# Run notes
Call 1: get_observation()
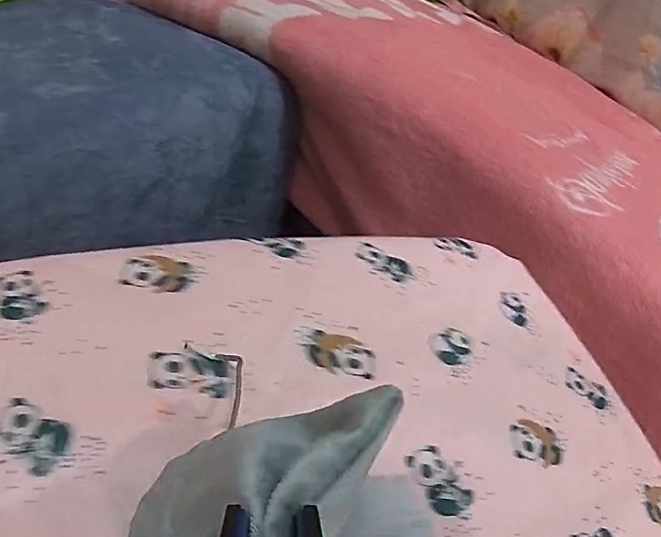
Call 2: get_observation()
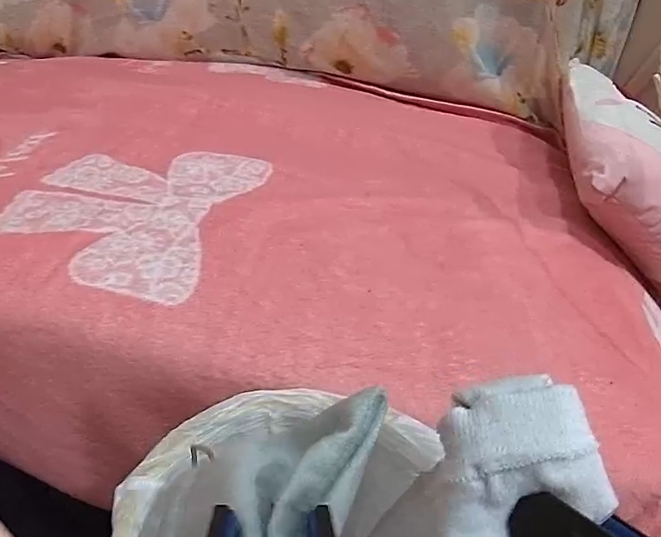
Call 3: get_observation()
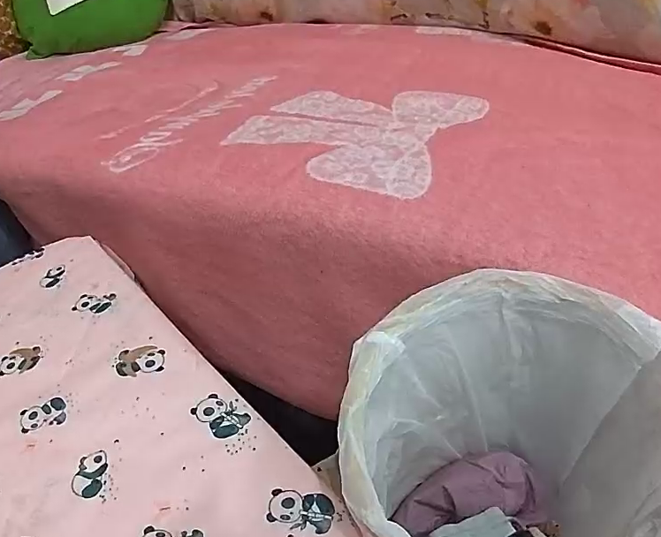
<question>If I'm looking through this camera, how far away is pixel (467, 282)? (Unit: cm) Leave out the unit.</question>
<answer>34.8</answer>
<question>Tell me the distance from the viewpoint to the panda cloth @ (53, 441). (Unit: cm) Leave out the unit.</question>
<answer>29.1</answer>
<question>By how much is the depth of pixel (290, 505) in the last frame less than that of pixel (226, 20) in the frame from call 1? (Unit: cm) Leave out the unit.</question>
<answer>31.9</answer>
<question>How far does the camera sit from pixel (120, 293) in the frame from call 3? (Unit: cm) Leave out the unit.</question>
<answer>41.0</answer>
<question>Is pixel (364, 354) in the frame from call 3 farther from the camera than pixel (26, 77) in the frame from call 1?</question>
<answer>no</answer>
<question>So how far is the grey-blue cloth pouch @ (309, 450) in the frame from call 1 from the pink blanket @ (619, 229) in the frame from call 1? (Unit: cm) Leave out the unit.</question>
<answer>38.2</answer>
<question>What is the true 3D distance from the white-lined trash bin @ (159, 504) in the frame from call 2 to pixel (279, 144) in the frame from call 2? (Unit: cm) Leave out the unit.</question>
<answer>46.7</answer>
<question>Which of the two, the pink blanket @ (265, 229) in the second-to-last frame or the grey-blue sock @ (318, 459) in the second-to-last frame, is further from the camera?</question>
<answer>pink blanket</answer>
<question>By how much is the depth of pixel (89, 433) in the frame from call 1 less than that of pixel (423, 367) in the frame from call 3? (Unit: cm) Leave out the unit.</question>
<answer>16.9</answer>
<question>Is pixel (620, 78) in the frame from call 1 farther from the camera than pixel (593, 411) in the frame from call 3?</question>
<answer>yes</answer>
